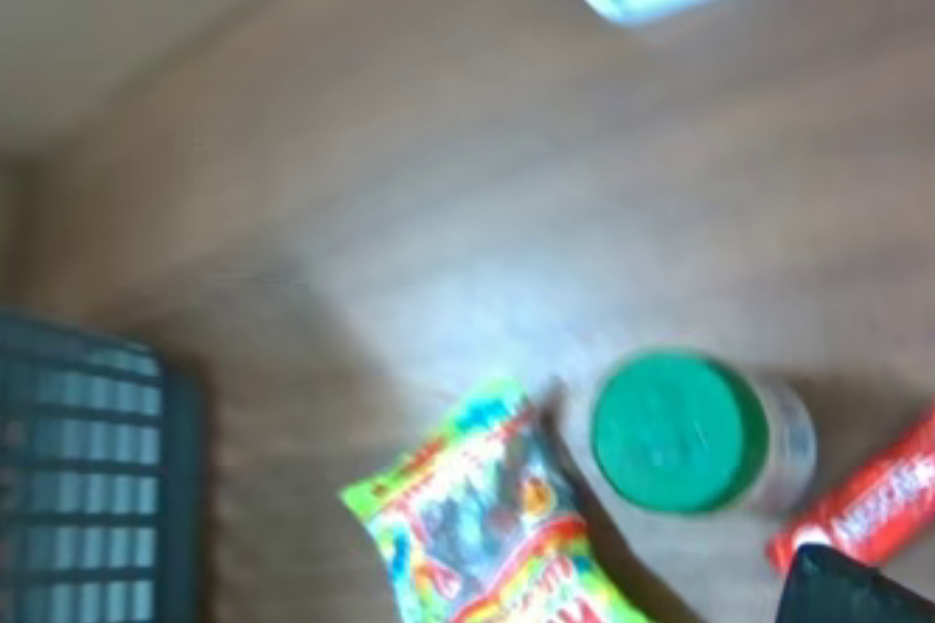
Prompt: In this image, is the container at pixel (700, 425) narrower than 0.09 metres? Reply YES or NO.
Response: YES.

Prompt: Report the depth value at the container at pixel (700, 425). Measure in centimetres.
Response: 35.2 centimetres.

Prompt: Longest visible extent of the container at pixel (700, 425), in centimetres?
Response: 9.3 centimetres.

